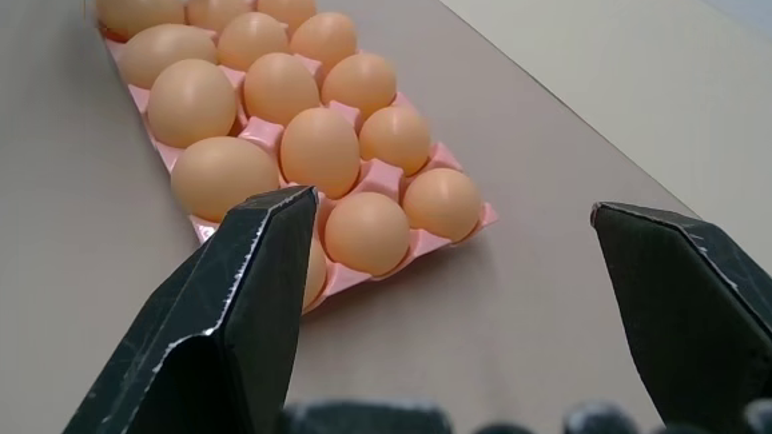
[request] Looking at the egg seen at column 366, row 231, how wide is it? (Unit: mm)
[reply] Around 38 mm, I'd say.
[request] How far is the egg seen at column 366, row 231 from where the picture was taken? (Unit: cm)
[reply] About 23.5 cm.
